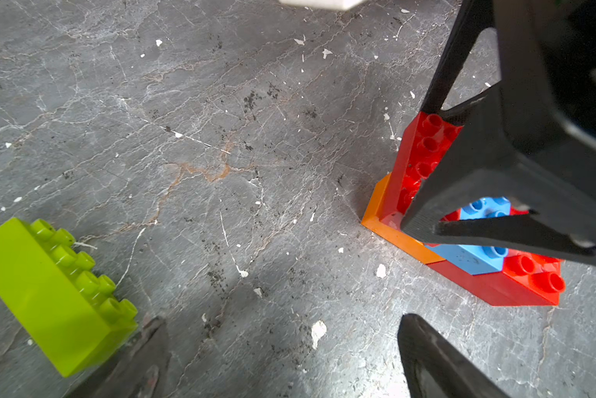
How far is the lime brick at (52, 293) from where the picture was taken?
10.5 cm
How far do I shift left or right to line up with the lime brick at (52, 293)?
9.5 cm left
